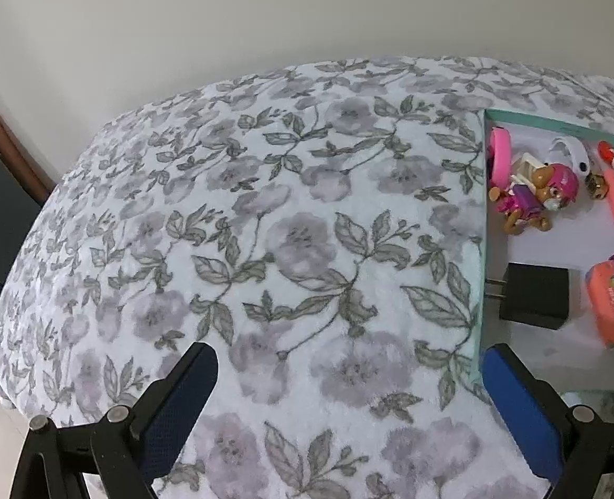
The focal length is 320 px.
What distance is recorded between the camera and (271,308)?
274 mm

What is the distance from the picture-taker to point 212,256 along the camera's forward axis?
0.327m

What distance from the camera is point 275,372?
0.793 ft

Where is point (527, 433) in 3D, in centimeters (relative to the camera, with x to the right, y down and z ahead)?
(6.1, 5.3, 6.5)

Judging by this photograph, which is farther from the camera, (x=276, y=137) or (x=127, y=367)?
(x=276, y=137)

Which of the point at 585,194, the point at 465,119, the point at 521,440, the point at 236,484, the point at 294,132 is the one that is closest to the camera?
the point at 521,440

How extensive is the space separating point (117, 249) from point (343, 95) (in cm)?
38.4

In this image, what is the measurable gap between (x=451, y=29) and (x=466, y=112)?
0.698ft

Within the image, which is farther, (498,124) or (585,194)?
(498,124)

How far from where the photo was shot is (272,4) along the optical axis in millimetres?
459

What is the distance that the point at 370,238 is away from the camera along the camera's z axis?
28.5cm

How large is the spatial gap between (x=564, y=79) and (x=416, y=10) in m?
0.276

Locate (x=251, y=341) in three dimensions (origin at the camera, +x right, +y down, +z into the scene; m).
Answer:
(-0.048, 0.077, 0.262)

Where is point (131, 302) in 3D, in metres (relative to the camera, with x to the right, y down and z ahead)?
(-0.202, 0.059, 0.327)

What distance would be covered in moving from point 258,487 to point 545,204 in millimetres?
319

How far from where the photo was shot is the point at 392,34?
17.72 inches

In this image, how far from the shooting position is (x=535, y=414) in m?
0.062

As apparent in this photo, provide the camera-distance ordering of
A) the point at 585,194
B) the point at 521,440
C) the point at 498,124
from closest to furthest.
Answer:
the point at 521,440
the point at 585,194
the point at 498,124

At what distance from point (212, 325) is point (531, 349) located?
0.269 m

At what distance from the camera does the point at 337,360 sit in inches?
9.21

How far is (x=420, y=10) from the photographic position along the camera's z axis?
0.402 m

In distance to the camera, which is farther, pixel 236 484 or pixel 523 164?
pixel 523 164

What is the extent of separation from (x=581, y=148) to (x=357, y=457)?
33.7 cm
